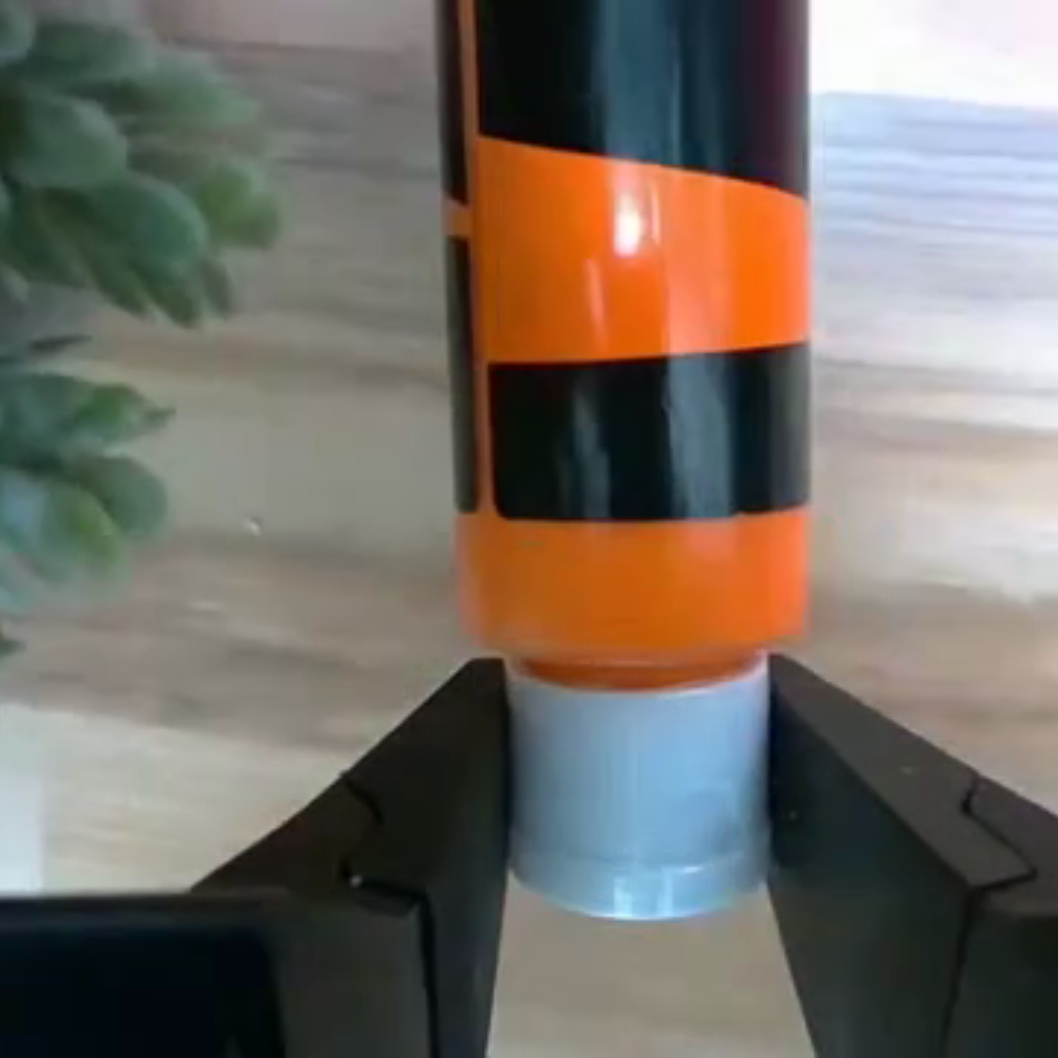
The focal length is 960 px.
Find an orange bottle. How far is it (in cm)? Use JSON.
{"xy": [624, 101], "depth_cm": 7.5}
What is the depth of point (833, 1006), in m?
0.08
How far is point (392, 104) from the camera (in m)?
0.11
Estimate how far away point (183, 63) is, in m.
0.11
